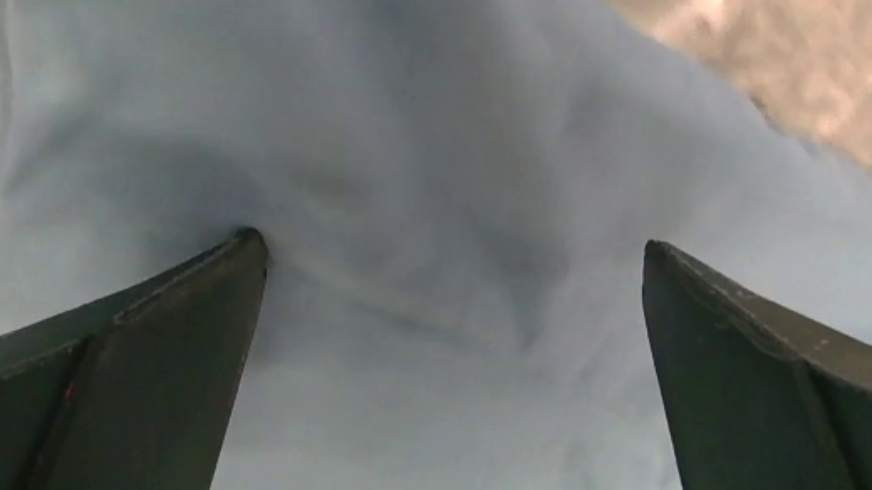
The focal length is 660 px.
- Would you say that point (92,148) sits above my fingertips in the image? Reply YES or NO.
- YES.
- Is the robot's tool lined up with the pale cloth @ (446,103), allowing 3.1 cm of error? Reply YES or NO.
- YES
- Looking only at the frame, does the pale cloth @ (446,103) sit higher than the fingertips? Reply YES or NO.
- YES.
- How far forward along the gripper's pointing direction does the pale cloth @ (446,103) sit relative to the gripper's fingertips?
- Roughly 0.030 m ahead of the tips.
